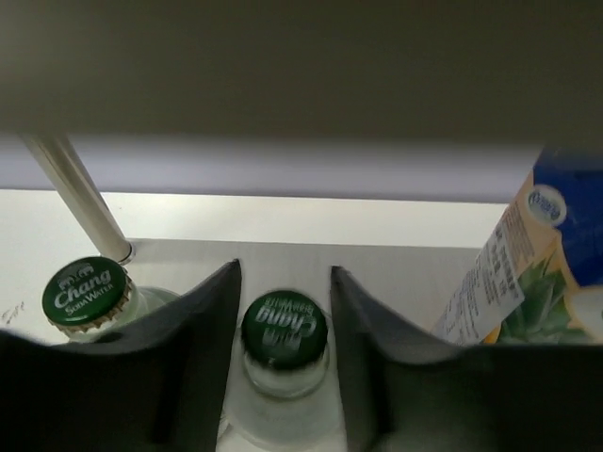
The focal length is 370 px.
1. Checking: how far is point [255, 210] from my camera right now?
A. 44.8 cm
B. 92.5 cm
A. 44.8 cm
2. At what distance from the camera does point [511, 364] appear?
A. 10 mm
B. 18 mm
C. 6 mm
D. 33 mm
D. 33 mm
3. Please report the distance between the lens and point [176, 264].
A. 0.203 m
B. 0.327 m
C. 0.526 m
B. 0.327 m
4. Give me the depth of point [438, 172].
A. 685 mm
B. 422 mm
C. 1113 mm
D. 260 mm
B. 422 mm
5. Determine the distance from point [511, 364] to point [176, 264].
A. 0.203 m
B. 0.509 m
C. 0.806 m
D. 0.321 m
D. 0.321 m
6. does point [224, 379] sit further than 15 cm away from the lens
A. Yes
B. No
B. No
